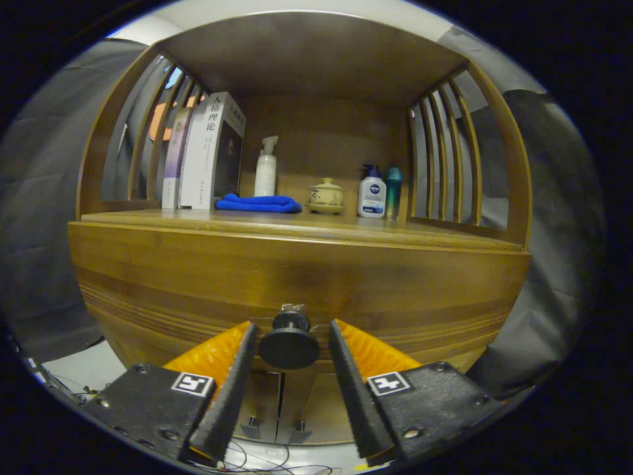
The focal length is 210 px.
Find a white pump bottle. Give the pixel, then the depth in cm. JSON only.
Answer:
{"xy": [266, 168], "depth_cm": 42.4}

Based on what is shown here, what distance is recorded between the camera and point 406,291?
0.479 ft

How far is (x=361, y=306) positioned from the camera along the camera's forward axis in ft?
0.48

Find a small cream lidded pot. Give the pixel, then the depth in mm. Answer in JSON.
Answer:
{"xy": [326, 195], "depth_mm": 410}

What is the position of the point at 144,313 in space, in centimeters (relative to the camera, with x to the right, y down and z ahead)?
(-15.9, 8.3, 13.6)

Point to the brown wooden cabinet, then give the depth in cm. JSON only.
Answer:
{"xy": [144, 277], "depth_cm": 13.3}

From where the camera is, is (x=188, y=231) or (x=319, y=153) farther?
(x=319, y=153)

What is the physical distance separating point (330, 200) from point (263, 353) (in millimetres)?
351

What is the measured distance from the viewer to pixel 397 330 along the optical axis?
0.15m

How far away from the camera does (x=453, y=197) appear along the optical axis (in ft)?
1.09

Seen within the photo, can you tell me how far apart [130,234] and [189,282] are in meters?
0.07

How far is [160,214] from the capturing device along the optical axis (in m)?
0.19

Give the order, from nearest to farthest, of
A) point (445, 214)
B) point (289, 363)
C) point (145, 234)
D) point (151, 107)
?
point (289, 363)
point (145, 234)
point (151, 107)
point (445, 214)

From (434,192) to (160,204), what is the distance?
0.54 m

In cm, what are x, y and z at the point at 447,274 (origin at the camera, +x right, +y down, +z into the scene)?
(10.8, 3.4, 14.6)

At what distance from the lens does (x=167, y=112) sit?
0.25 meters

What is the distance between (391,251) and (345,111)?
1.623ft

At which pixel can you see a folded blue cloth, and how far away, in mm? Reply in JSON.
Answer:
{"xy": [258, 203], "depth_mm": 346}

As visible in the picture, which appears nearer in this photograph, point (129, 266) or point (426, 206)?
point (129, 266)

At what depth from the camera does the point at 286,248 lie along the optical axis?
0.14 metres

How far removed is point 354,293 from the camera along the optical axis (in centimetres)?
14.4

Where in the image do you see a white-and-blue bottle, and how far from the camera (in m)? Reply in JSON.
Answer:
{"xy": [372, 192], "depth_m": 0.456}

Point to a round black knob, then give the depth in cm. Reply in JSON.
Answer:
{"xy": [289, 341], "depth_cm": 10.7}
